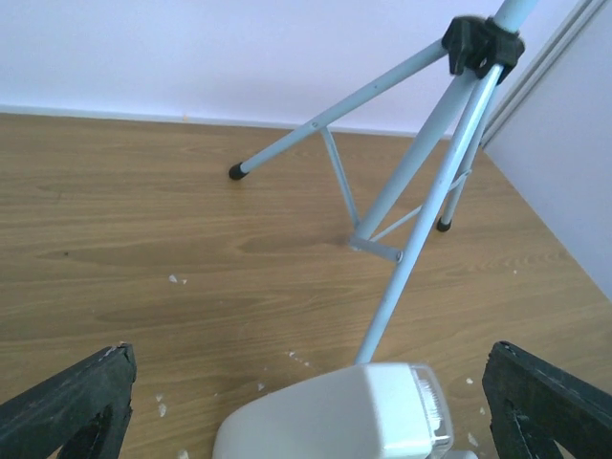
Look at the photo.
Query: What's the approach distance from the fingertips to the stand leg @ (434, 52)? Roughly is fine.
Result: Approximately 10 inches
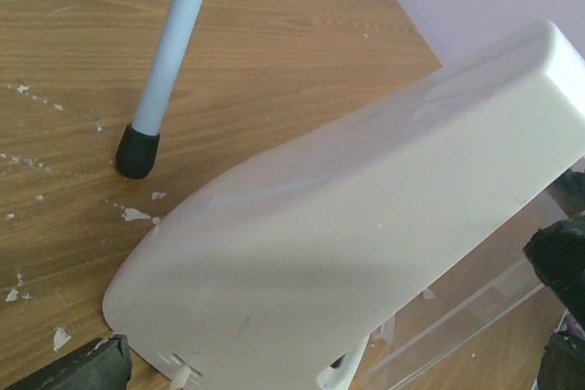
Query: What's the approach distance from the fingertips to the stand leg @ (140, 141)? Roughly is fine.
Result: Approximately 6 inches
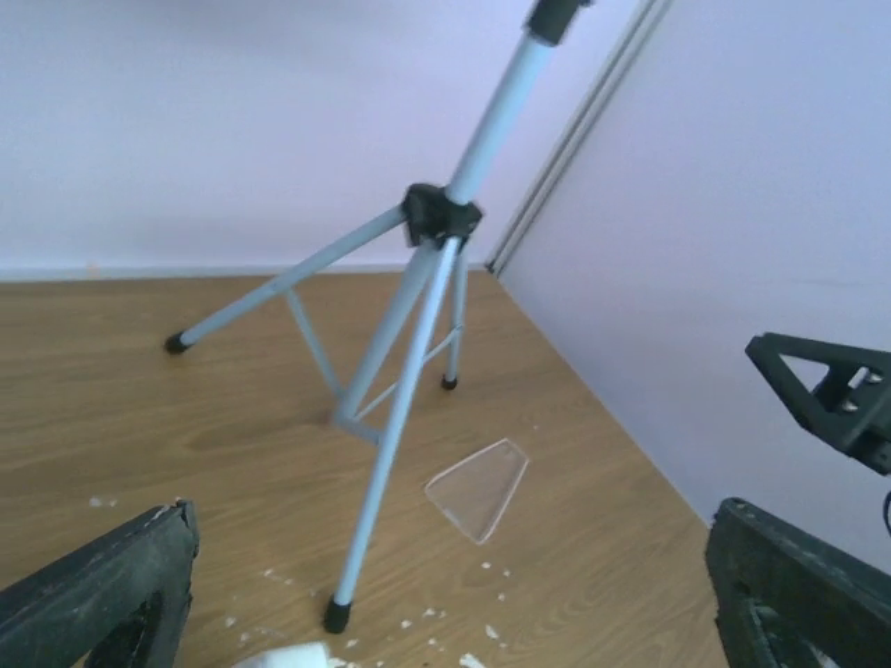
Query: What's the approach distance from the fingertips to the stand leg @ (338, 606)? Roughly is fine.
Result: Approximately 8 inches
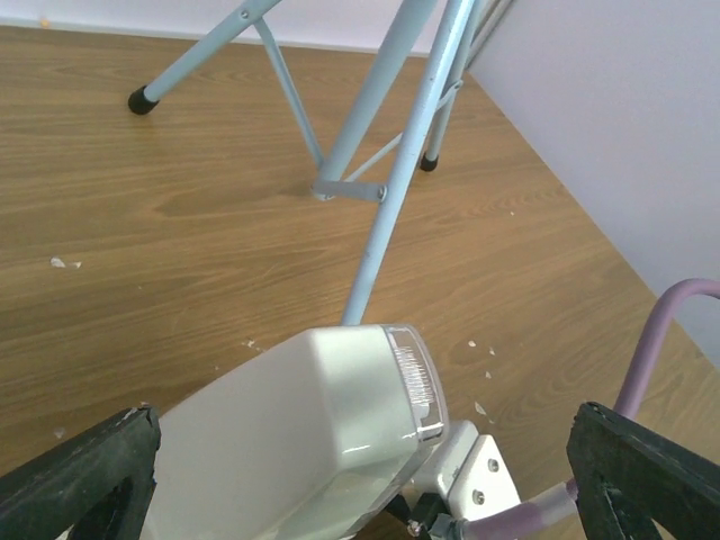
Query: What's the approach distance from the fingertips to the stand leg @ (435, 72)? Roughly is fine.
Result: Approximately 7 inches
